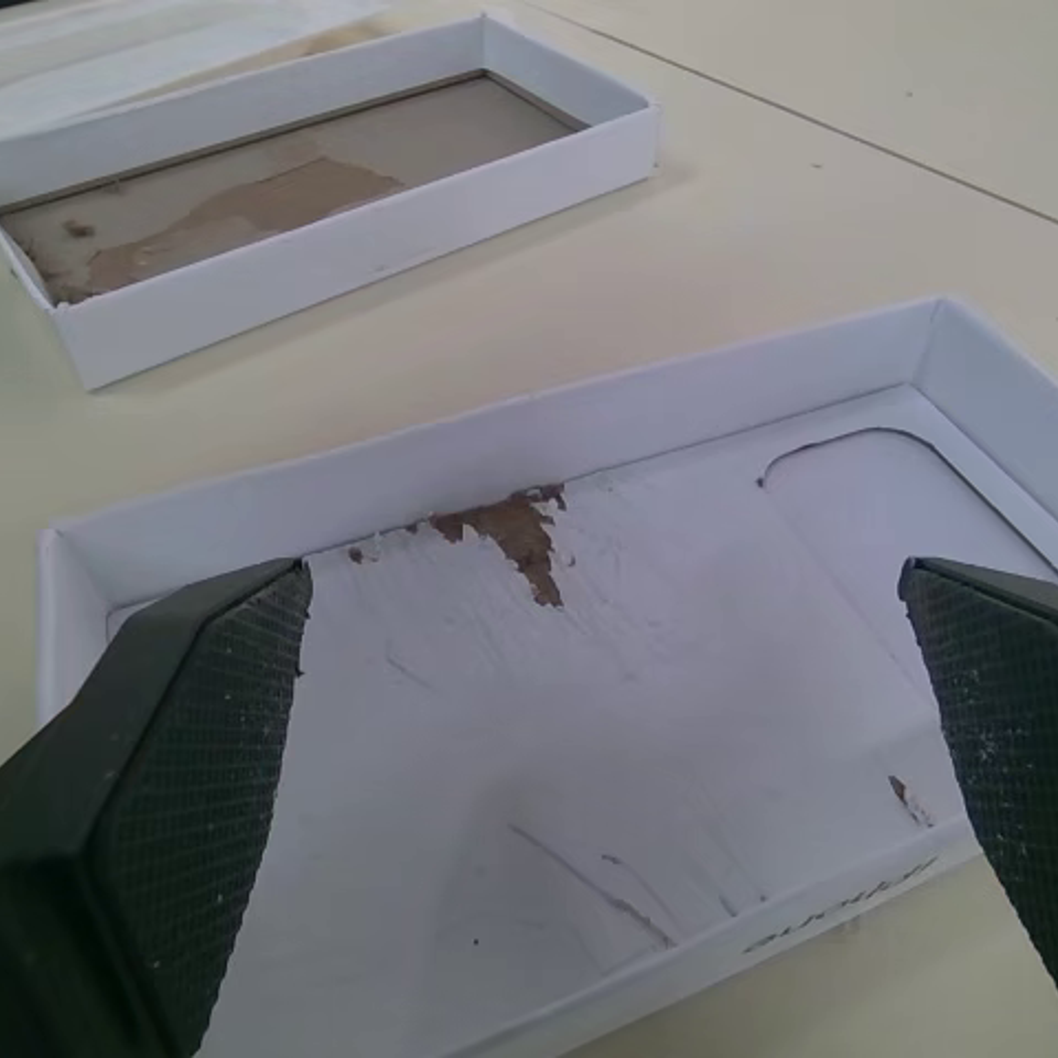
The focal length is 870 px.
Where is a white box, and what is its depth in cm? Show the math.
Position in the image: (554, 816)
Endpoints: (579, 387), (734, 971)
Span in pixels = sqrt((734 - 579)**2 + (971 - 387)**2) = 604 px
Actual span ~ 10.4 cm
Depth = focal length * actual span / span in pixels = 870 * 10.4 / 604 = 15.0 cm
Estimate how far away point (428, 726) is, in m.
0.15
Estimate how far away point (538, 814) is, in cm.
13.9
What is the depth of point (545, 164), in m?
0.25
